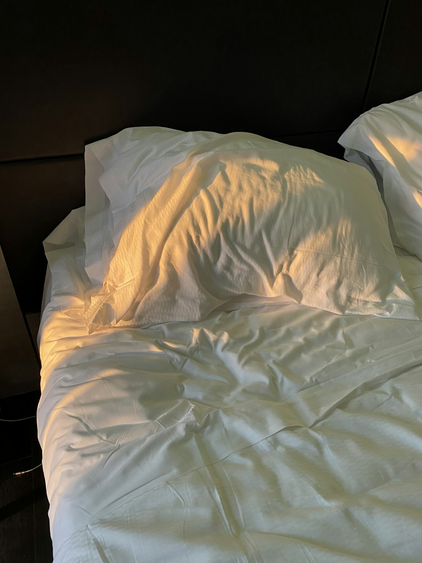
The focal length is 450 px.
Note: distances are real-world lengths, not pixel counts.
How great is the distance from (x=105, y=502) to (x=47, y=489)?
14cm

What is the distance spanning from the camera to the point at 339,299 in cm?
92

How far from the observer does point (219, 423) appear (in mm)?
726

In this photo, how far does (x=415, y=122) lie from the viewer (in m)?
1.13

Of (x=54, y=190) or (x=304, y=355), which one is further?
(x=54, y=190)

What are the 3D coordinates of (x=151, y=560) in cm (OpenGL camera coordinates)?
(-7, -35, -56)

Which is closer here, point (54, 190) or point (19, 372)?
point (54, 190)

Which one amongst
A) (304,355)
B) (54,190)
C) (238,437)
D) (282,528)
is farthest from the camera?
(54,190)

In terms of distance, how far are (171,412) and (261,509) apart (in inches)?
8.1

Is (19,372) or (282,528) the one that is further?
(19,372)

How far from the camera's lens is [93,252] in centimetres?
102

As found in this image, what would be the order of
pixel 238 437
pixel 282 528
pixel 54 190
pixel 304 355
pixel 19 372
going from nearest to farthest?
1. pixel 282 528
2. pixel 238 437
3. pixel 304 355
4. pixel 54 190
5. pixel 19 372

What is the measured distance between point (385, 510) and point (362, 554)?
0.07 meters

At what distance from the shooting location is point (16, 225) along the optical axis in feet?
3.63

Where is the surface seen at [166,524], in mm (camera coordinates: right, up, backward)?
(-60, -322, -594)

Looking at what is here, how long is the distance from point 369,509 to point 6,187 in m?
0.97

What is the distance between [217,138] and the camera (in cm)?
94

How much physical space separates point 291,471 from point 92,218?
72 cm

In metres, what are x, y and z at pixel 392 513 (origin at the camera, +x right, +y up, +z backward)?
(0.24, -0.31, -0.59)

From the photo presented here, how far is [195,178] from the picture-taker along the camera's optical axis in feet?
2.85

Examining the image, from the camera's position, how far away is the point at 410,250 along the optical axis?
3.54 feet

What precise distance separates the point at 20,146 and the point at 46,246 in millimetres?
251

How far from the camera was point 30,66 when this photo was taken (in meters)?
0.92
